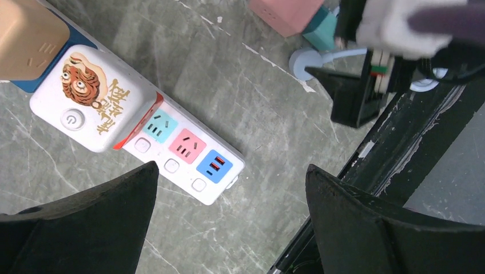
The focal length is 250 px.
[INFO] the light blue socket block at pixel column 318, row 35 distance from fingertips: 197 mm
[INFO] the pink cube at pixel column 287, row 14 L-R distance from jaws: 47 mm to the right
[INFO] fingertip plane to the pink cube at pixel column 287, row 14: 155 mm
